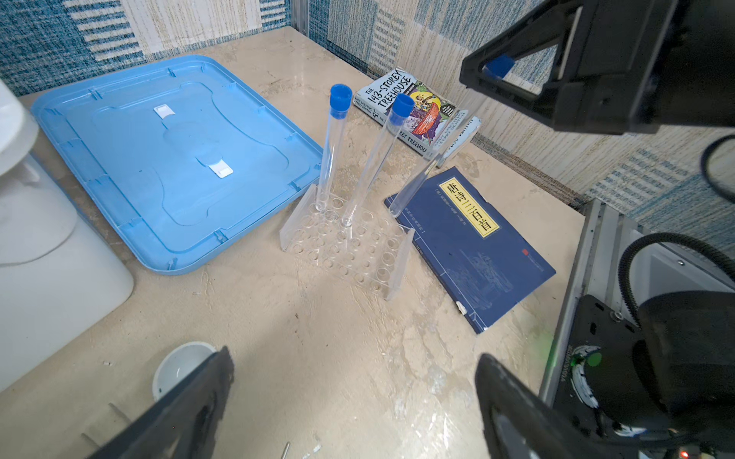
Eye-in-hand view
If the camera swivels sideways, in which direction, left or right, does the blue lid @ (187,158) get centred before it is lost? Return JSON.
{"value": "left"}
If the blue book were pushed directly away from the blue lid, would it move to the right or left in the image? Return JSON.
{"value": "right"}
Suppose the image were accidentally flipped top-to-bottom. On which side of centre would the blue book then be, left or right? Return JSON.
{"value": "right"}
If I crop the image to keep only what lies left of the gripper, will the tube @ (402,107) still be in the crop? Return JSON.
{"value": "no"}
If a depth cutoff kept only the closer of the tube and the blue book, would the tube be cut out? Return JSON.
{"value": "no"}
